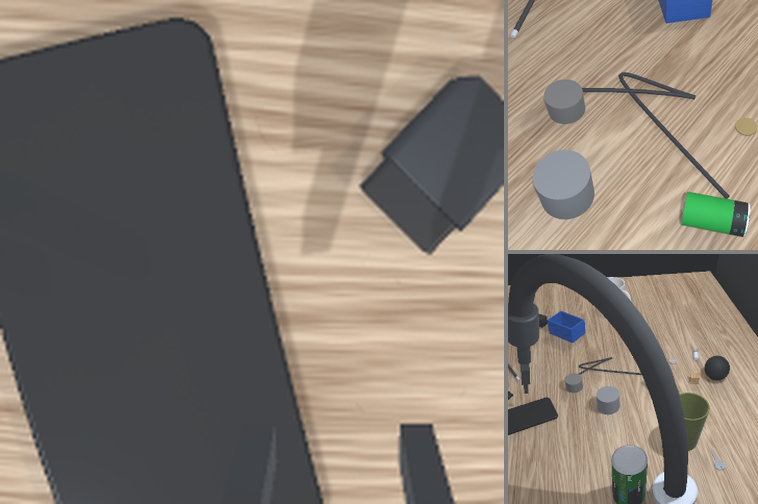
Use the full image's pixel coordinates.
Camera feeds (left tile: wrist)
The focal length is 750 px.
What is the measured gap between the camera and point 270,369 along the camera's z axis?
0.210 meters

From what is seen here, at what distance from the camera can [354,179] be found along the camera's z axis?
21.5 centimetres

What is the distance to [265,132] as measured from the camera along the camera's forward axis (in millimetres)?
213

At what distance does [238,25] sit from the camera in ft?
0.687

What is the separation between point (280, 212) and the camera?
0.215m

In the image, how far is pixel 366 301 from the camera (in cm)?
21.9

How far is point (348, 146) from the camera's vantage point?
214 mm
